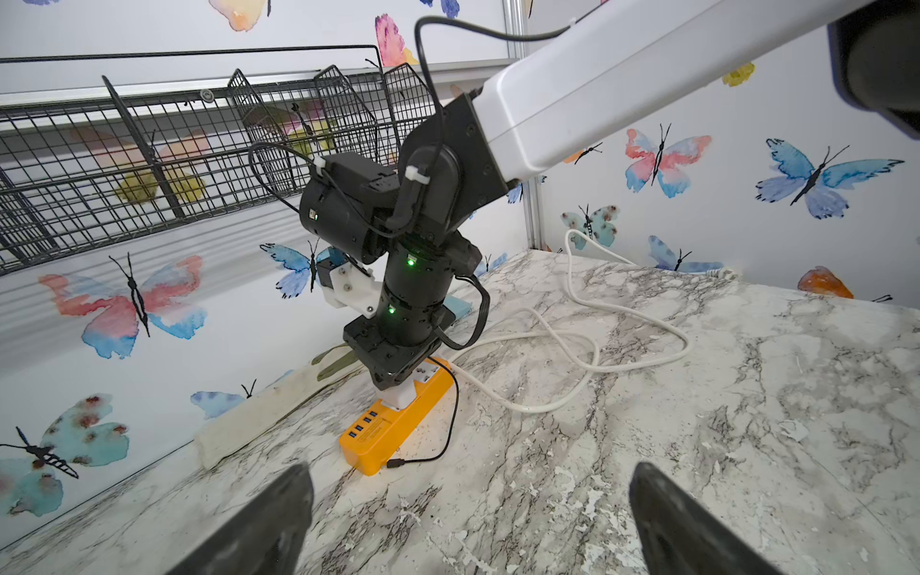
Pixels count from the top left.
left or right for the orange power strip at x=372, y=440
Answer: left
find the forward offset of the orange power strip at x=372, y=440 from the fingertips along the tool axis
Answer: 183 mm
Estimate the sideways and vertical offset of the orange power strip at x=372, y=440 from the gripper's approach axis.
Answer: left: 100 mm / down: 204 mm
